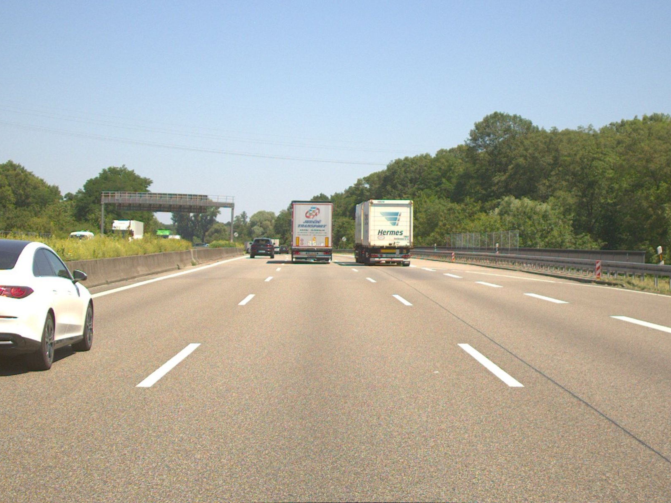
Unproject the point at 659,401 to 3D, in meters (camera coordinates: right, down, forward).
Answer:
(3.08, 1.42, 13.62)

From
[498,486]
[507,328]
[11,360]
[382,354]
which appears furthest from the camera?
[507,328]

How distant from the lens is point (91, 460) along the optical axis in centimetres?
983

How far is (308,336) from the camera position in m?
22.1

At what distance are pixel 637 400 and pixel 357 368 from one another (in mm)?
4085

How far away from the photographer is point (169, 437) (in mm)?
10973

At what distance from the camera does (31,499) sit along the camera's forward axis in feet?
27.3

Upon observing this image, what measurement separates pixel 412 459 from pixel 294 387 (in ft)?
15.5

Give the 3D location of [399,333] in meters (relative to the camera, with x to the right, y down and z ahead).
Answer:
(1.01, 1.30, 22.78)

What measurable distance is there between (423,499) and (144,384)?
22.8 feet

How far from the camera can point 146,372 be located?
52.5 feet

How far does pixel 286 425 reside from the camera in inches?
461

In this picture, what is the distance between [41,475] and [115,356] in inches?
351

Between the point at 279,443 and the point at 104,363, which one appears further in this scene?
the point at 104,363

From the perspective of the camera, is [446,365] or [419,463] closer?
[419,463]

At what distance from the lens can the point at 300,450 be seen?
10.4 metres

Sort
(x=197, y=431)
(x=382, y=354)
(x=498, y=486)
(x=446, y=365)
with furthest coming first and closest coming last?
(x=382, y=354)
(x=446, y=365)
(x=197, y=431)
(x=498, y=486)

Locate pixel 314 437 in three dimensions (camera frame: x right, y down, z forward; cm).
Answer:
(-16, 142, 1108)

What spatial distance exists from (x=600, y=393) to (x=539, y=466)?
479 cm

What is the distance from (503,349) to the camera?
19.8 metres

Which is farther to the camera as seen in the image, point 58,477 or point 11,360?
point 11,360

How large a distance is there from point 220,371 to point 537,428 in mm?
5472

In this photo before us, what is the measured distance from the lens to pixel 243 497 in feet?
27.7
